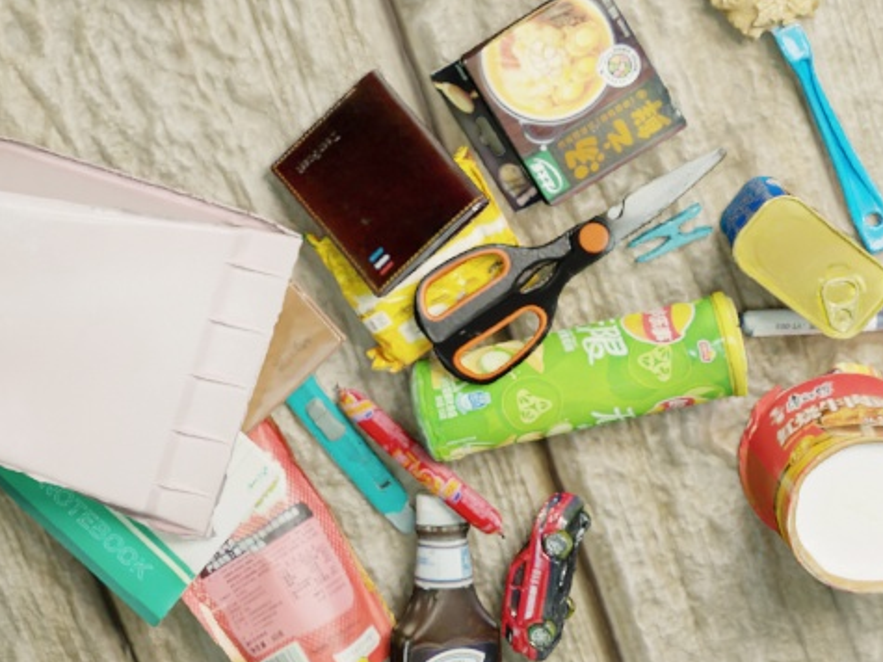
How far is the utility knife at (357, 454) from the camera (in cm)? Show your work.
Edges: (296, 387), (411, 529)
True size across the line of sight ≈ 12.6 cm
Apparent size = √((411 - 296)² + (529 - 387)²) = 183 px
Focal length ≈ 1710 px
Depth = focal length × true size / apparent size = 1710 × 12.6 / 183 = 117.7 cm
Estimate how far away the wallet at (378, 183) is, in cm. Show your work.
Edges: (319, 117), (437, 252)
True size across the line of sight ≈ 11.6 cm
Apparent size = √((437 - 319)² + (252 - 117)²) = 179 px
Depth = focal length × true size / apparent size = 1710 × 11.6 / 179 = 110.8 cm
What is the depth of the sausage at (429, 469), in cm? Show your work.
Edges: (337, 391), (500, 534)
True size across the line of sight ≈ 14.7 cm
Apparent size = √((500 - 337)² + (534 - 391)²) = 217 px
Depth = focal length × true size / apparent size = 1710 × 14.7 / 217 = 115.8 cm
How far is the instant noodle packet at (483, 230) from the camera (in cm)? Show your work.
Edges: (349, 306), (505, 211)
True size across the line of sight ≈ 12.1 cm
Apparent size = √((505 - 349)² + (306 - 211)²) = 183 px
Depth = focal length × true size / apparent size = 1710 × 12.1 / 183 = 113.1 cm
